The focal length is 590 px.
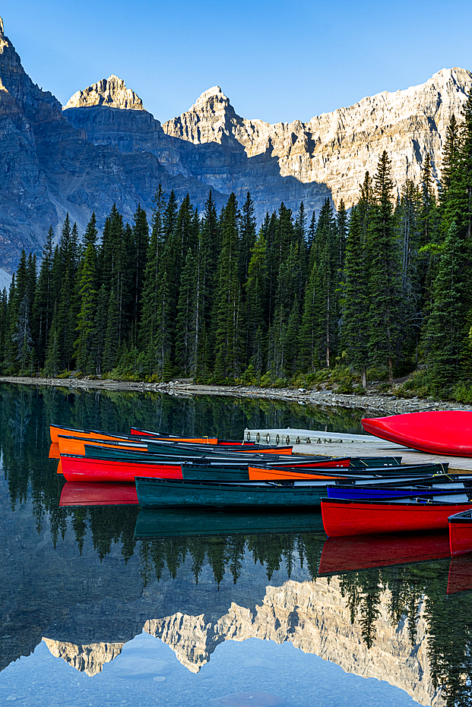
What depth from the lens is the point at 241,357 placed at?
7531 centimetres

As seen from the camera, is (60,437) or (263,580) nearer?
(263,580)

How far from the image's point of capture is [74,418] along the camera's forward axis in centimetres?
3234

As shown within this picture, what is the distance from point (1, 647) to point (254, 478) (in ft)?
26.3

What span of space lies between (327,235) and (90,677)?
7695 cm

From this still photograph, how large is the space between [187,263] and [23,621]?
73.2 m

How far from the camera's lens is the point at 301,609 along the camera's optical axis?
8857mm

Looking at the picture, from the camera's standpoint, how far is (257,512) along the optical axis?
569 inches

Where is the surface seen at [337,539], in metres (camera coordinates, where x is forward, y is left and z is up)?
(12.49, -2.15, -3.93)

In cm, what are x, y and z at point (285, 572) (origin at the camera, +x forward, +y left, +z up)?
(1050, -88, -389)

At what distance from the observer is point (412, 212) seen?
70.5 metres

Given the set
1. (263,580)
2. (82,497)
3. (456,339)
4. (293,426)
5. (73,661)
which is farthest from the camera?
(456,339)

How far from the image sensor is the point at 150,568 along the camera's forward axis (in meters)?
10.5

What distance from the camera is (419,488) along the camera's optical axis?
44.8ft

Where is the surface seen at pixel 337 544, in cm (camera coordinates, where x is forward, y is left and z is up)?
(1217, -210, -394)

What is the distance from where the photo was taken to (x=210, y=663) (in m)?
7.43

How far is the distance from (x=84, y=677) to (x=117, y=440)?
38.6ft

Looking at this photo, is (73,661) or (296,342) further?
(296,342)

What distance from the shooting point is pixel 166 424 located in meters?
31.1

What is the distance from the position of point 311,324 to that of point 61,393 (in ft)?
93.4

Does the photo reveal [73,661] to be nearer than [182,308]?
Yes

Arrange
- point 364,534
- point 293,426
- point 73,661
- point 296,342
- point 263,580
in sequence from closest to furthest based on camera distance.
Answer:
point 73,661 → point 263,580 → point 364,534 → point 293,426 → point 296,342

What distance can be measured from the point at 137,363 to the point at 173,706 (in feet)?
235
